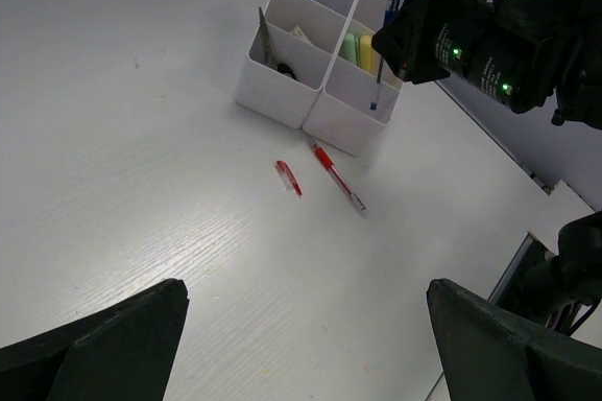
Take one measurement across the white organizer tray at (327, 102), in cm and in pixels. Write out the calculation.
Physical size ≈ 17.6 cm
Opposite edges: (272, 35), (399, 87)
Size in pixels = √((399 − 272)² + (87 − 35)²) = 137 px
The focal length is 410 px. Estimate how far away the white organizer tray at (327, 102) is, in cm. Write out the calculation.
Depth = focal length × physical size ÷ size in pixels = 410 × 17.6 ÷ 137 = 52.7 cm
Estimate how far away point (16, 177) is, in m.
0.363
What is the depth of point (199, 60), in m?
0.523
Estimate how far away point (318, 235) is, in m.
0.472
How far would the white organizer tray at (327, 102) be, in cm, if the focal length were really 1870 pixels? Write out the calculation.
Depth = focal length × physical size ÷ size in pixels = 1870 × 17.6 ÷ 137 = 240.2 cm
